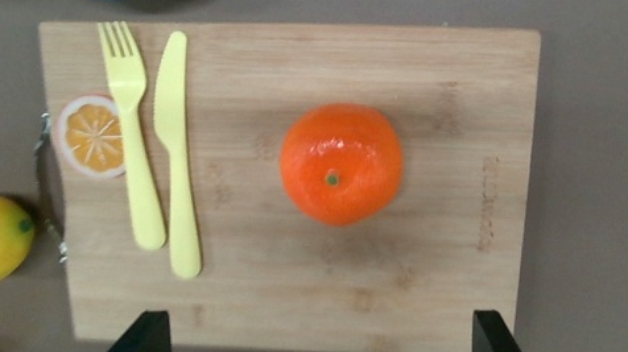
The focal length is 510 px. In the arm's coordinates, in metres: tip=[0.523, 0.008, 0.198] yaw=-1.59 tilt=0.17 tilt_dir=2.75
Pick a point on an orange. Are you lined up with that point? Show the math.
Orange: at (341, 152)
Going straight down, the gripper lands at: (350, 182)
Gap right in the image ≈ -0.005 m
Gap up in the image ≈ 0.018 m
Image right, in the arm's axes = (cos(yaw), sin(yaw)) = (cos(-1.59), sin(-1.59)) = (-0.019, -1.000)
Image up, in the arm's axes = (-sin(yaw), cos(yaw)) = (1.000, -0.019)
Move = gap right * image right + gap up * image up = -0.005 * (-0.019, -1.000) + 0.018 * (1.000, -0.019) = (0.018, 0.005) m
Goal = tip + move = (0.523, 0.008) + (0.018, 0.005) = (0.541, 0.013) m
Length of the move = sqrt(0.018^2 + 0.005^2) = 0.019 m
Lined up (within 0.02 m)? 0.019 < 0.02, so yes
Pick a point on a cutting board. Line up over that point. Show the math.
Cutting board: at (393, 284)
Going straight down, the gripper lands at: (350, 182)
Gap right in the image ≈ 0.025 m
Gap up in the image ≈ -0.097 m
Image right, in the arm's axes = (cos(yaw), sin(yaw)) = (cos(-1.59), sin(-1.59)) = (-0.019, -1.000)
Image up, in the arm's axes = (-sin(yaw), cos(yaw)) = (1.000, -0.019)
Move = gap right * image right + gap up * image up = 0.025 * (-0.019, -1.000) + (-0.097) * (1.000, -0.019) = (-0.097, -0.023) m
Goal = tip + move = (0.523, 0.008) + (-0.097, -0.023) = (0.426, -0.015) m
Length of the move = sqrt((-0.097)^2 + (-0.023)^2) = 0.100 m
Lined up before moving (within 0.02 m)? 0.100 >= 0.02, so no
